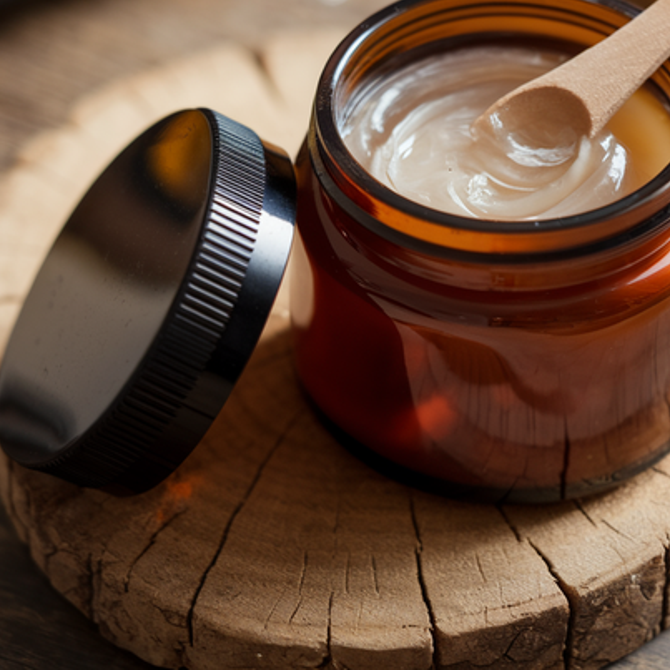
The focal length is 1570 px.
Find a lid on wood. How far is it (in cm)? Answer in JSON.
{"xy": [148, 306], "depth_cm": 24.4}
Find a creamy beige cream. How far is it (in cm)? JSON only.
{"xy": [489, 165], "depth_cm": 25.8}
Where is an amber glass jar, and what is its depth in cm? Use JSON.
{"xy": [506, 295], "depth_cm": 23.0}
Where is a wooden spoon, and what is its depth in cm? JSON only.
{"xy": [652, 32], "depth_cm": 25.0}
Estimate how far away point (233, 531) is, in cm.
25.4
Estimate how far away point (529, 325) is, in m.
0.231
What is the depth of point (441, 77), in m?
0.277
